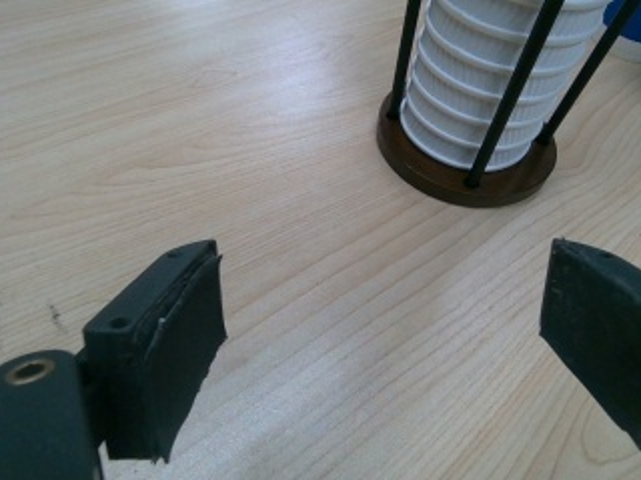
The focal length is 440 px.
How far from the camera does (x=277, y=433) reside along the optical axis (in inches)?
6.39

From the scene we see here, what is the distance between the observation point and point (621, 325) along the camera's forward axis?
7.2 centimetres

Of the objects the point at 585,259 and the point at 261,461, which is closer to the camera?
the point at 585,259

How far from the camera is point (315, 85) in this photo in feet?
0.945

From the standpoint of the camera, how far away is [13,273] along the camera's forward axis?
0.194 metres

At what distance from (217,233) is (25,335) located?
88 mm

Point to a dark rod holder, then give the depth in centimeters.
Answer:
(443, 179), 23.0 centimeters

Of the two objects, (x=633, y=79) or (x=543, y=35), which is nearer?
(x=543, y=35)

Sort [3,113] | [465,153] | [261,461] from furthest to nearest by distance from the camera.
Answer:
1. [3,113]
2. [465,153]
3. [261,461]

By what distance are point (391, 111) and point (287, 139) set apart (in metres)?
0.063

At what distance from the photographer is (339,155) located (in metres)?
0.251

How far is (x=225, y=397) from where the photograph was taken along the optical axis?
0.169 metres

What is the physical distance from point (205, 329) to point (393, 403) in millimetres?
107

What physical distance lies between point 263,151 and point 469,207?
0.119 meters

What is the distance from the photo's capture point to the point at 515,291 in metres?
0.205

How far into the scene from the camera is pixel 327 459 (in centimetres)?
15.8

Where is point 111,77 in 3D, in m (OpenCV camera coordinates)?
(-0.132, -0.103, 0.279)

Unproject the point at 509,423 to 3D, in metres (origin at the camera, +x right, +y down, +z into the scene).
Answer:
(0.075, 0.073, 0.169)
